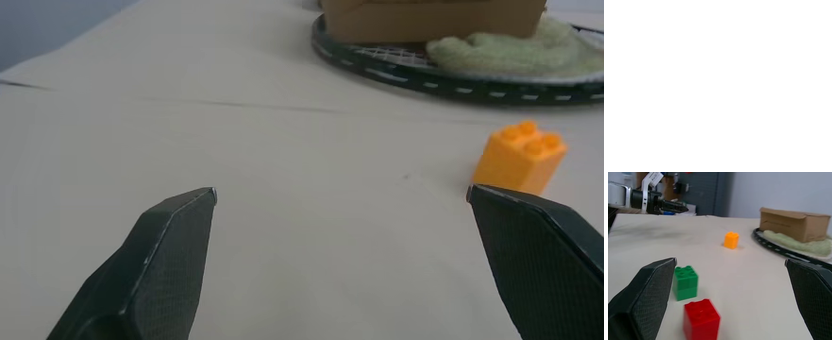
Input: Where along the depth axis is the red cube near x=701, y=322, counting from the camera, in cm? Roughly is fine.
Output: 15cm or so.
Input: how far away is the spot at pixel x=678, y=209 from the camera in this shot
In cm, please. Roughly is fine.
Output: I'd estimate 42cm.
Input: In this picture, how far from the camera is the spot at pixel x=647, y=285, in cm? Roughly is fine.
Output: Looks like 6cm.
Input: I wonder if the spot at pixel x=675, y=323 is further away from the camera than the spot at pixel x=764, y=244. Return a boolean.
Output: false
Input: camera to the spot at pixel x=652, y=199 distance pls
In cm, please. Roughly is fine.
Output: Somewhere near 39cm.
